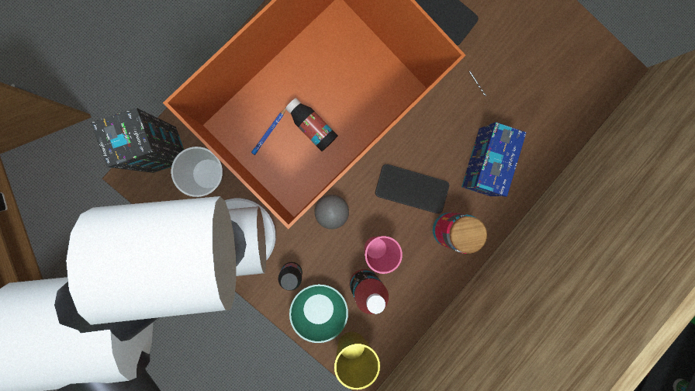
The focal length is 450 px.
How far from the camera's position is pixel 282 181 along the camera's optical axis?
888 mm

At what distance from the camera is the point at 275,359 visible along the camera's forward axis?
182.3cm

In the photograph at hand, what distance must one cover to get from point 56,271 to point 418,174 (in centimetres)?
156.9

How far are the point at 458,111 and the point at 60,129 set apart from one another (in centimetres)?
157.1

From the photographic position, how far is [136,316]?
40.0 cm

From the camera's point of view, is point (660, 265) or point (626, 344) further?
point (660, 265)

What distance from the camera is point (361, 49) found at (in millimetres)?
899

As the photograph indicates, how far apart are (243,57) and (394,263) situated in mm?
445

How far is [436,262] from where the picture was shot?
0.92 m

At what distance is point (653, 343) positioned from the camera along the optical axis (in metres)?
0.46

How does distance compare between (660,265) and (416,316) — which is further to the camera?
(416,316)

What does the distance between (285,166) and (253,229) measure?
0.23 metres

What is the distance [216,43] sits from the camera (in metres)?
1.80

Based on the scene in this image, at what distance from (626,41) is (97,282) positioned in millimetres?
2221

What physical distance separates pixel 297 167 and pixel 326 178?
0.06 metres

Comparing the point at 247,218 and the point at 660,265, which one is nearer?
the point at 660,265

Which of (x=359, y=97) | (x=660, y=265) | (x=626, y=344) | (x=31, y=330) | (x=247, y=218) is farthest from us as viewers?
(x=359, y=97)

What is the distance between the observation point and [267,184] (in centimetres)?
88.6

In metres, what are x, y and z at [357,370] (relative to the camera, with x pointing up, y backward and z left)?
(-0.331, -0.854, -0.018)

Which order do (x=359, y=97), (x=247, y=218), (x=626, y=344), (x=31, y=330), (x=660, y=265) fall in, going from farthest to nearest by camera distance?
(x=359, y=97) → (x=247, y=218) → (x=660, y=265) → (x=626, y=344) → (x=31, y=330)

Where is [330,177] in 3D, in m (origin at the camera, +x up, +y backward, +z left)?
(0.036, -0.896, 0.035)

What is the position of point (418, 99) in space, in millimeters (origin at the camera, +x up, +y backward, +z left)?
(146, -689, -108)

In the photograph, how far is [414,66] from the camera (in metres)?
0.87
